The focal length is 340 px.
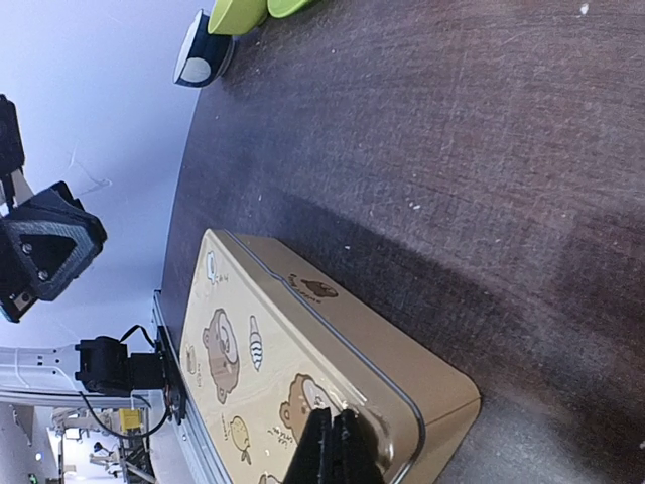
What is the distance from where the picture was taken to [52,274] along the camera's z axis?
0.174 m

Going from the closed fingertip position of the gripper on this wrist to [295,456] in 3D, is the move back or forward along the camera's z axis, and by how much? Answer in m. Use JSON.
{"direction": "back", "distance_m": 0.025}

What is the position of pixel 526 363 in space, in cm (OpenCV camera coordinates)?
(6.9, 4.3, 9.9)

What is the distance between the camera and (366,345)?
122 mm

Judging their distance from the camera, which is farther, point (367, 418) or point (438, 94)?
point (438, 94)

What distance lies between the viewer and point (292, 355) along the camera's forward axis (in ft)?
0.397

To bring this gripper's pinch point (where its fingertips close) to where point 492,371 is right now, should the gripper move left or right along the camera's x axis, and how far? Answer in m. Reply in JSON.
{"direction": "right", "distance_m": 0.059}

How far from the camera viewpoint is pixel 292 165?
0.240 meters

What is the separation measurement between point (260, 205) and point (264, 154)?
4.4 cm

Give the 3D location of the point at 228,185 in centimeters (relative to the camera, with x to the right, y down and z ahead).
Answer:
(-10.3, -5.7, 34.3)

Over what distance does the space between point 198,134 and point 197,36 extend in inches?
6.66

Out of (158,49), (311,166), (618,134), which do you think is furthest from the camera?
(158,49)

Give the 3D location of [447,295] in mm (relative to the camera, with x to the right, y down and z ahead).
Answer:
(48, 22, 130)

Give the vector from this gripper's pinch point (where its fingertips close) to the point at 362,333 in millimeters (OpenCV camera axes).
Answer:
(12, -17, 40)

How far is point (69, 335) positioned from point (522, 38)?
0.826 m

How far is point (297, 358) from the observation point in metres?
0.119

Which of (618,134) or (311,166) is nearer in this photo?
(618,134)

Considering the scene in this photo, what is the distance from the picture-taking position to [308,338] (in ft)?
0.385

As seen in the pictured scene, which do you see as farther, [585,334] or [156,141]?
[156,141]

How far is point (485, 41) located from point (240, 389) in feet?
0.655

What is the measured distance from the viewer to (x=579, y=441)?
7.7 centimetres

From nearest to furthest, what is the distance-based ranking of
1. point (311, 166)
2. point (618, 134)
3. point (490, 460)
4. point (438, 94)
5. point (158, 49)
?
point (618, 134), point (490, 460), point (438, 94), point (311, 166), point (158, 49)

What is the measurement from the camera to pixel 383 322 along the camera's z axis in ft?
0.487

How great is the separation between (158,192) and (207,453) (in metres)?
0.477

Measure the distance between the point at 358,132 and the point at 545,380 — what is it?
153 millimetres

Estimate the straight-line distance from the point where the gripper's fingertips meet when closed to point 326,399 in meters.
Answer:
0.012

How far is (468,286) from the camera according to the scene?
0.404ft
